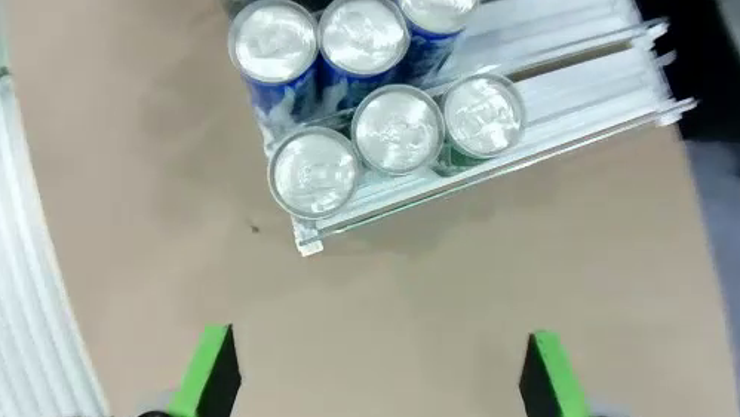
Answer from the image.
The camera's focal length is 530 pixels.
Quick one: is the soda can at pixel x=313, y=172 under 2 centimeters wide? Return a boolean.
false

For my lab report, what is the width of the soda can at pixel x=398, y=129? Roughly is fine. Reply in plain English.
The soda can at pixel x=398, y=129 is approximately 5 centimeters in width.

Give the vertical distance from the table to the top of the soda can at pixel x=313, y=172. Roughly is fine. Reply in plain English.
Measured up from the table, the highest point of the soda can at pixel x=313, y=172 is at 14 centimeters.

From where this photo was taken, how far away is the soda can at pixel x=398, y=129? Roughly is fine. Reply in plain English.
In camera coordinates, the soda can at pixel x=398, y=129 has a depth of 30 centimeters.

